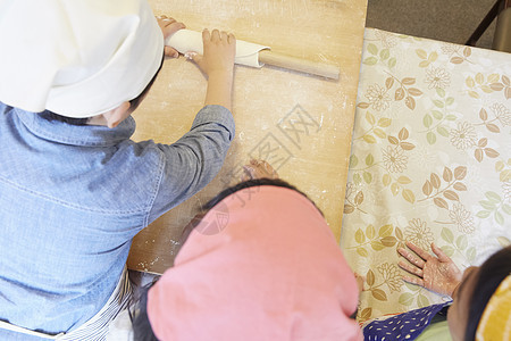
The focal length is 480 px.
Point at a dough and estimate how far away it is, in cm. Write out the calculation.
Location: (195, 46)
Opposite edges: (167, 38), (268, 48)
Apparent size = √((268 - 167)² + (48 - 38)²) = 101 px
Actual size ≈ 20.0 cm
Distance from the camera = focal length · actual size / apparent size = 480 · 20.0 / 101 = 95.0 cm
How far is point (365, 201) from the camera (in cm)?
98.1
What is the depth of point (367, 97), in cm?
102.6
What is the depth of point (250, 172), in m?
0.91
